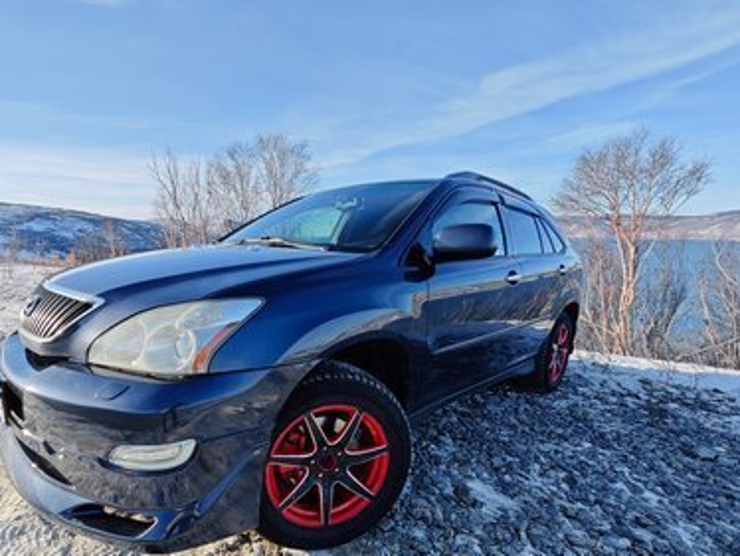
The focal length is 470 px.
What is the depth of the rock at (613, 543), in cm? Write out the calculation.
Endpoints: (599, 545), (632, 545)
Real span ≈ 15.3 cm
Apparent span = 632 - 599 = 33 px
Distance from the camera = focal length * real span / apparent span = 470 * 15.3 / 33 = 217.9 cm
